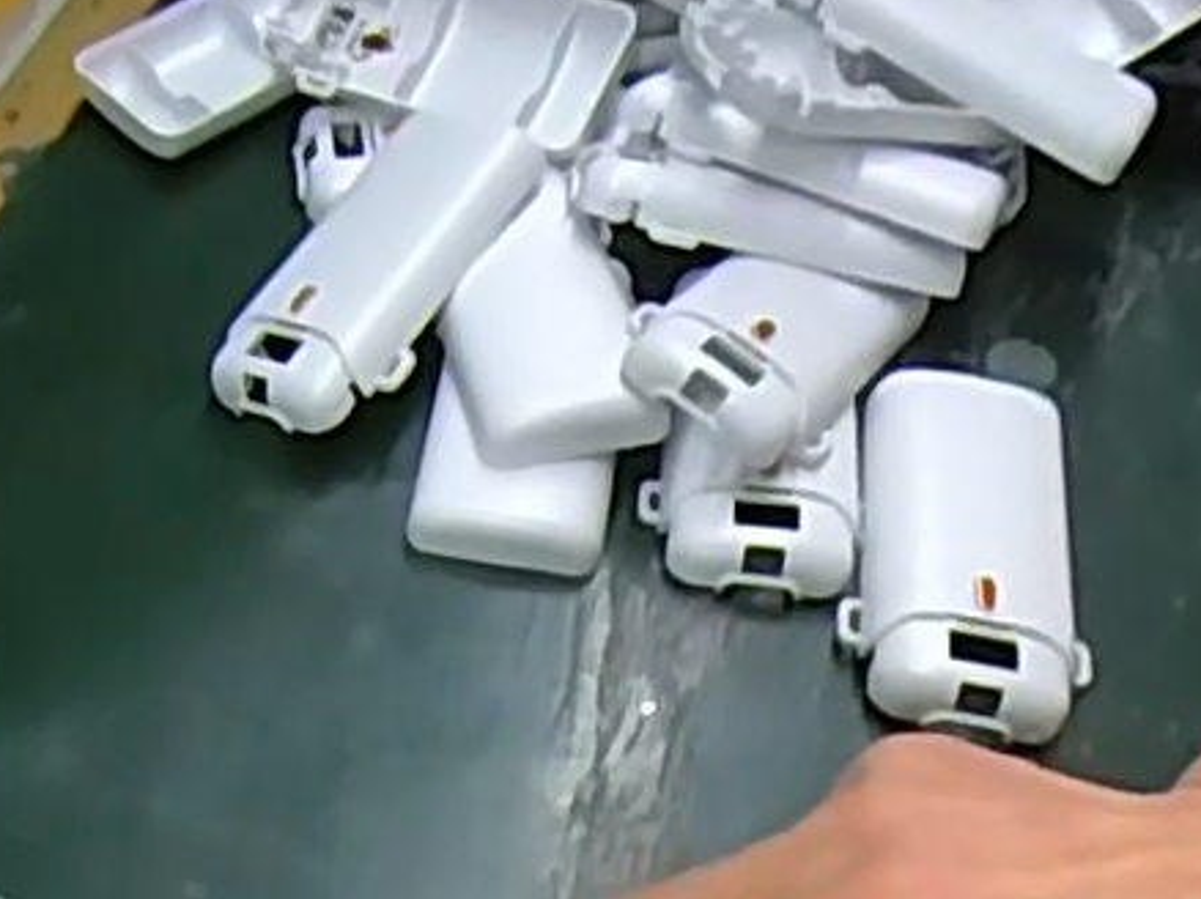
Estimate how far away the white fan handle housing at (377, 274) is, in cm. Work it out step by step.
Edges: (510, 127), (262, 420)
True size ≈ 9.2 cm
Size in pixels = √((510 - 262)² + (420 - 127)²) = 384 px
Focal length ≈ 1710 px
Distance from the camera = focal length · true size / size in pixels = 1710 · 9.2 / 384 = 41.0 cm
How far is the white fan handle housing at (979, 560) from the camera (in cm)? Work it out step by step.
Edges: (963, 374), (965, 734)
True size ≈ 7.9 cm
Size in pixels = √((965 - 963)² + (734 - 374)²) = 360 px
Distance from the camera = focal length · true size / size in pixels = 1710 · 7.9 / 360 = 37.5 cm
